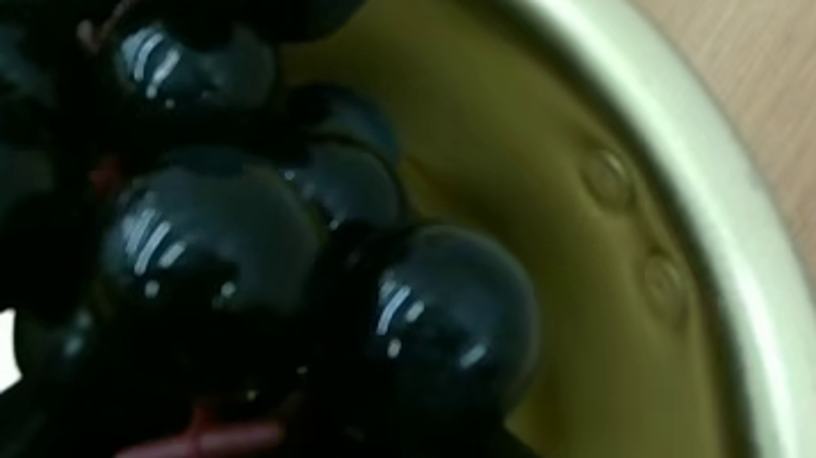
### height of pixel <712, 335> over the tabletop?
About 7.1 cm

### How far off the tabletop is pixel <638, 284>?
About 6.1 cm

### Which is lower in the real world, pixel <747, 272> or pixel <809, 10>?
Pixel <809, 10>

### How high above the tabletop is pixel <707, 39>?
About 0.0 cm

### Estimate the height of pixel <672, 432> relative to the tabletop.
About 6.1 cm

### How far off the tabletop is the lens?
About 16.8 cm

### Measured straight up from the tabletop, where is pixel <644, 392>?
About 5.6 cm

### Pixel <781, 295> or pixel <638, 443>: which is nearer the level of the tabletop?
Pixel <638, 443>

